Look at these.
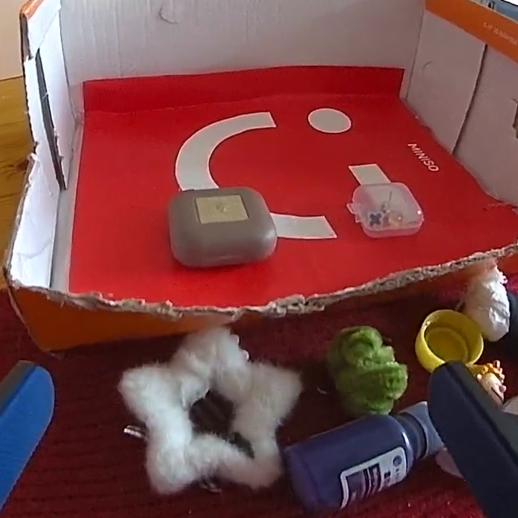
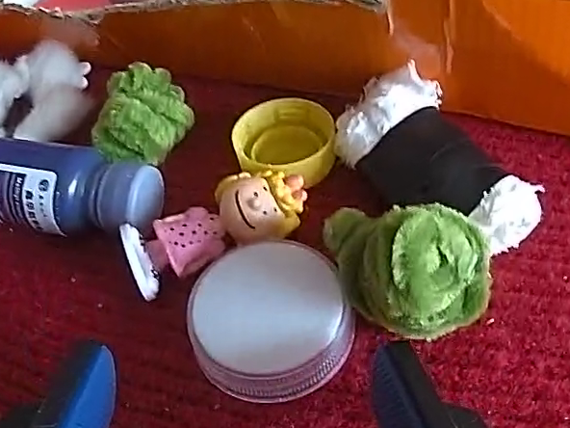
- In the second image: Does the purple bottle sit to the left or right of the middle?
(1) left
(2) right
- 1
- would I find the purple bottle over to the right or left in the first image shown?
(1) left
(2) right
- 2
